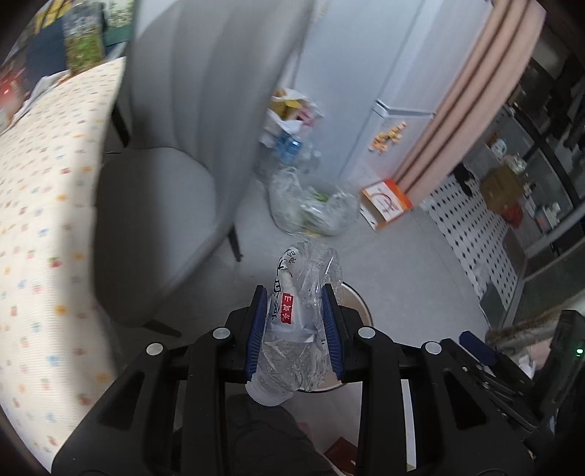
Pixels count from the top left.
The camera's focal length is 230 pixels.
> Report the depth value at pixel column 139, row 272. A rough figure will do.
0.37 m or so.
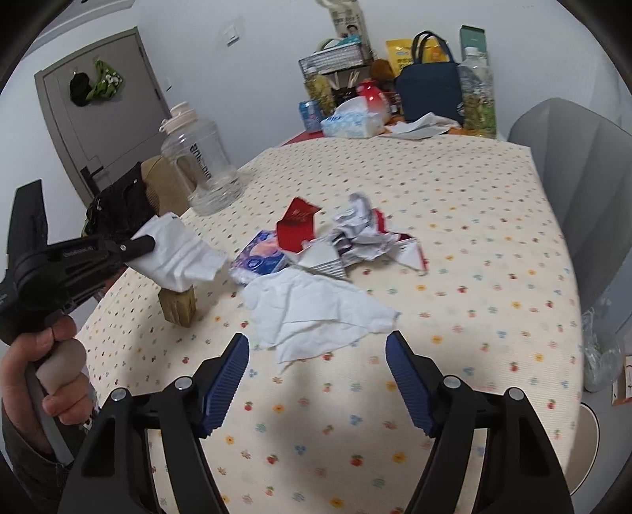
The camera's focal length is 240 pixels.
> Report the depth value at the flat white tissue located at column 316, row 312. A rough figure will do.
0.18 m or so.
